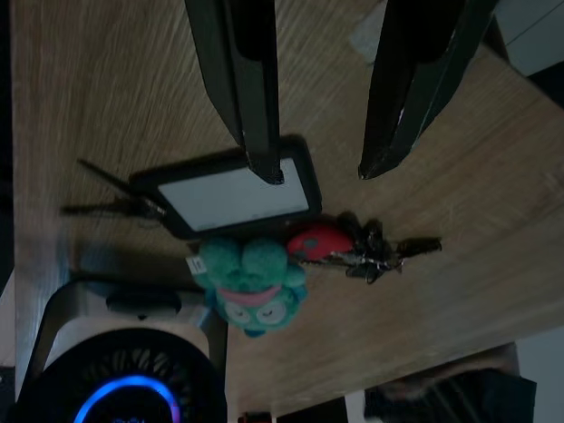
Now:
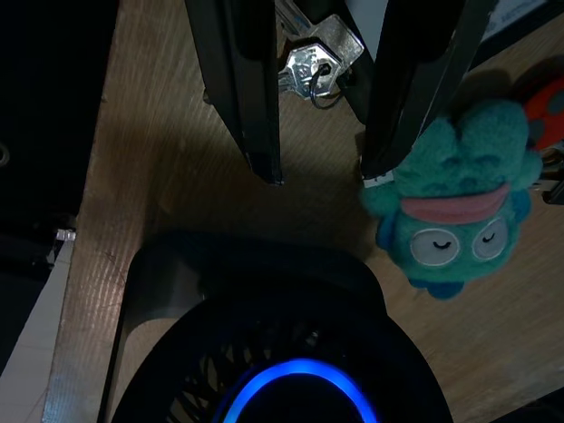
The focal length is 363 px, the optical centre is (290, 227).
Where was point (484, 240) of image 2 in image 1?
[264, 314]
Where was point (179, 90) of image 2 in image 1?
[61, 223]
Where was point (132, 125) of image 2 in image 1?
[37, 235]
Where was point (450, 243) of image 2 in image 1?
[242, 313]
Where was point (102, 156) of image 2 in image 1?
[22, 246]
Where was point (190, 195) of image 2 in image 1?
[86, 263]
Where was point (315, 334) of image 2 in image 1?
[146, 362]
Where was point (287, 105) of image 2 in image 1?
[134, 230]
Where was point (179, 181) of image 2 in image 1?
[77, 257]
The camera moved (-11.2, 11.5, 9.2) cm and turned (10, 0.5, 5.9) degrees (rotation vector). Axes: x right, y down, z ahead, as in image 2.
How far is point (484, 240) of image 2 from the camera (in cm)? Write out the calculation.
Match in image 1: (264, 314)
Lens distortion: small
Corrected for the turn = (264, 314) rotated by (-10, -0.5, -5.9) degrees = (272, 387)
Shift in x = 272 − 484 = -212 px
Pixels from centre = 272 − 290 = -18 px
Depth = (focal length × move right − pixels from centre × move ahead) ÷ shift = (363 × (-11.2) − (-18) × 9.2) ÷ (-212) = (-4065.6 − (-165.6)) ÷ (-212) = -3900 ÷ (-212) = 18.4 cm
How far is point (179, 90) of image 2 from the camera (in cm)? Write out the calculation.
Match in image 1: (61, 223)
Lens distortion: small
Corrected for the turn = (61, 223) rotated by (-10, -0.5, -5.9) degrees = (56, 311)
Shift in y = 311 − 90 = 221 px
Pixels from centre = 311 − 227 = 84 px
Depth = (focal length × move down − pixels from centre × move ahead) ÷ shift = (363 × 11.5 − 84 × 9.2) ÷ 221 = (4174.5 − 772.8) ÷ 221 = 3401.7 ÷ 221 = 15.4 cm
